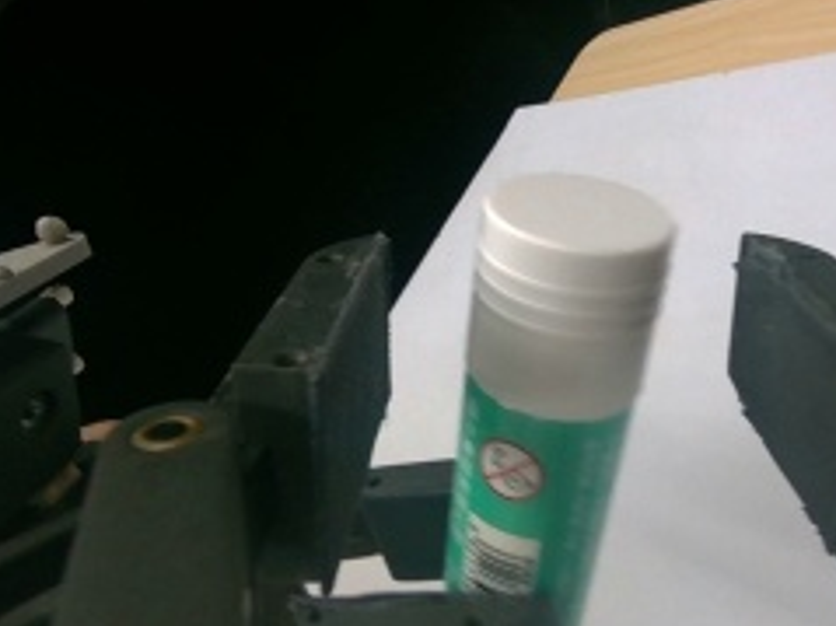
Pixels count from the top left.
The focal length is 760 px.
What's the z-distance of the glue stick from the camera? 96 mm
What's the glue stick's width? 23 mm
Looking at this picture, how long is the glue stick? 63 mm
